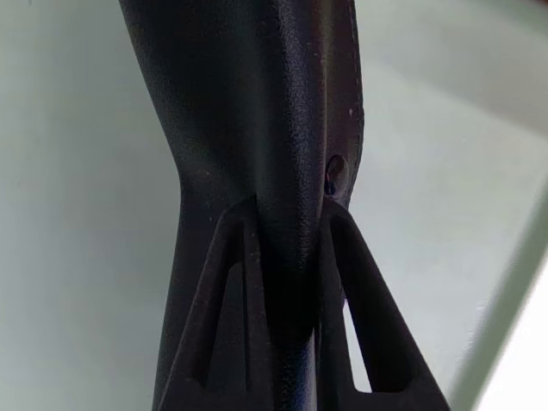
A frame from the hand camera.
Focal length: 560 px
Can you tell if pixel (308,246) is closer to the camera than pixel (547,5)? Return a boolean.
True
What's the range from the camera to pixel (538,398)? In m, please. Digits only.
0.246
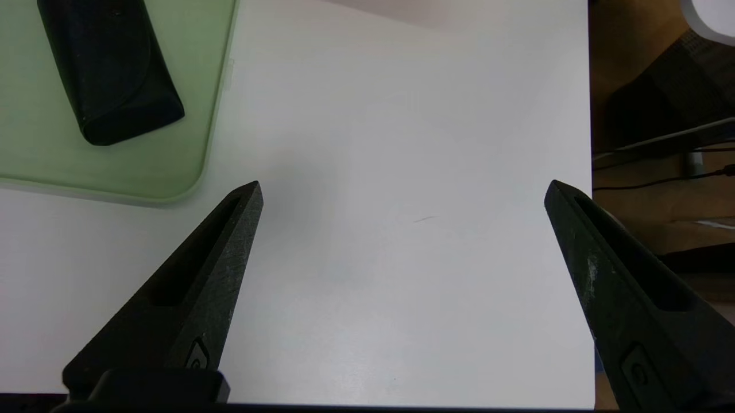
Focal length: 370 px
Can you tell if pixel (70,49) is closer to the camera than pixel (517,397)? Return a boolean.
True
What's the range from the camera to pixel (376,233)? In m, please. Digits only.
0.346
